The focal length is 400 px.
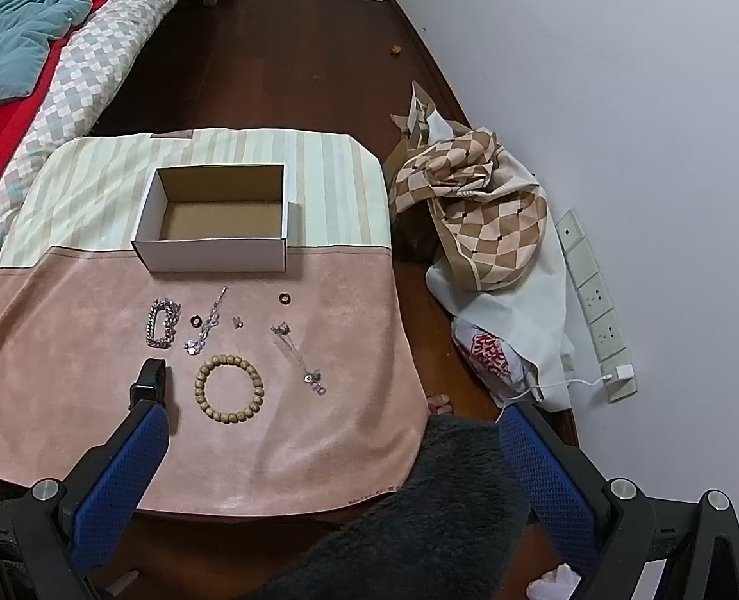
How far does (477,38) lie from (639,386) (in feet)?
3.952

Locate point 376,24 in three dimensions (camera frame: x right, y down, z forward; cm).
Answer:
(7.3, -150.5, 179.1)

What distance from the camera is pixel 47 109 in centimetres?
52.9

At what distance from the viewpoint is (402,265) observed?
106.5 cm

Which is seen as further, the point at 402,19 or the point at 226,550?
the point at 402,19

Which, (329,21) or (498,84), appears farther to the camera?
(329,21)

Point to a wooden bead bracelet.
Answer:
(229, 388)

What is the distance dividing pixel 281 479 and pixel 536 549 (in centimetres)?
84.4

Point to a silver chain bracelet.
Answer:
[161, 324]

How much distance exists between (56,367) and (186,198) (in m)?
0.294

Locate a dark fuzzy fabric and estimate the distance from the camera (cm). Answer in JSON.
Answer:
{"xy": [370, 547], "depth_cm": 30.2}

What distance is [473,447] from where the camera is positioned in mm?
361

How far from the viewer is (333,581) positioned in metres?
0.288

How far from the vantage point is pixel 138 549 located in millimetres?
629

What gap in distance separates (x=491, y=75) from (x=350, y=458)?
122.2cm

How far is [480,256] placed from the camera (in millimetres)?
841

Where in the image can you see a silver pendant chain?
(206,322)

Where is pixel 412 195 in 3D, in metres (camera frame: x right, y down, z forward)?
(0.096, -0.229, 0.846)

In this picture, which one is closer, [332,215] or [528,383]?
[332,215]

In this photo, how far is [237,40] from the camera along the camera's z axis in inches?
60.14

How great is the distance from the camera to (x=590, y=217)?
786 mm

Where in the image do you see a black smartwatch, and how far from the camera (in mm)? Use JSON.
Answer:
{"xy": [149, 376], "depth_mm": 355}

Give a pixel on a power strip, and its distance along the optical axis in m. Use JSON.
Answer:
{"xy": [593, 304], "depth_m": 0.792}
